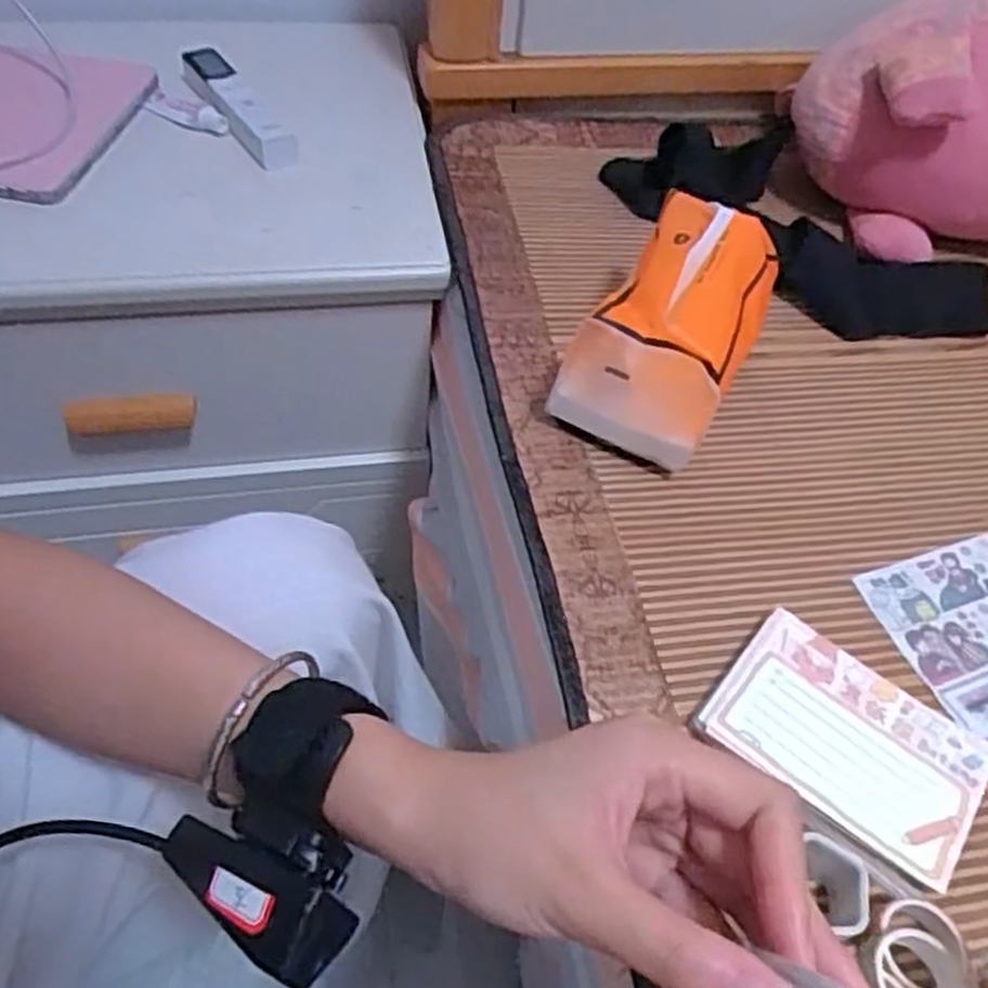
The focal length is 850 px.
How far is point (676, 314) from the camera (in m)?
0.457
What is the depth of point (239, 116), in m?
0.662
